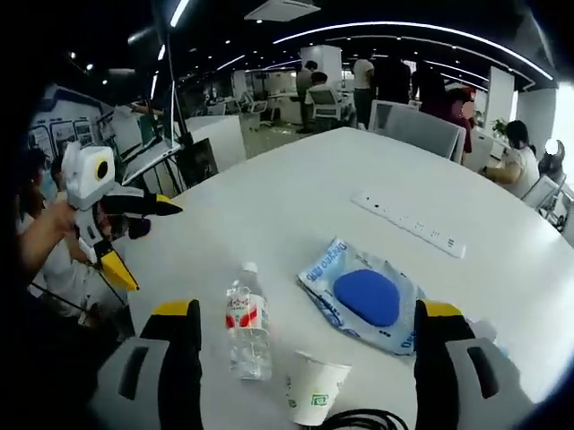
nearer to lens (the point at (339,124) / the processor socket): processor socket not found
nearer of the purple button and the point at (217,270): not in view
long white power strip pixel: (408,224)
